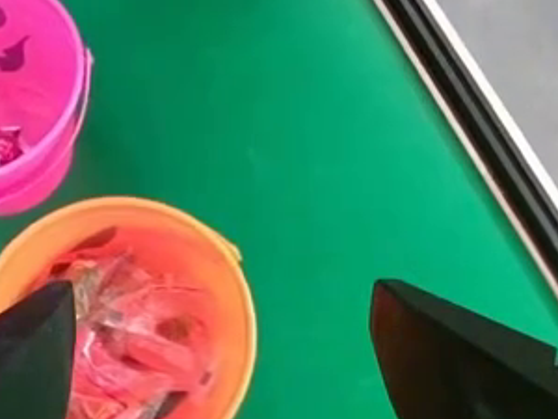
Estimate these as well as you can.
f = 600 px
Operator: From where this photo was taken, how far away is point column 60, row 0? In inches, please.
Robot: It's 18.9 inches away.
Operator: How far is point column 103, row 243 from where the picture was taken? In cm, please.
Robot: The camera is 36.3 centimetres from point column 103, row 243.
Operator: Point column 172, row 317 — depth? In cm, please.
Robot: That's 34.4 centimetres.
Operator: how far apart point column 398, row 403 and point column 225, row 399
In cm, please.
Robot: Approximately 22.5 centimetres.
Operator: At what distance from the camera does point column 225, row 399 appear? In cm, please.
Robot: 31.2 centimetres or so.
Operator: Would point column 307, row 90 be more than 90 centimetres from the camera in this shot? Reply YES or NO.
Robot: NO
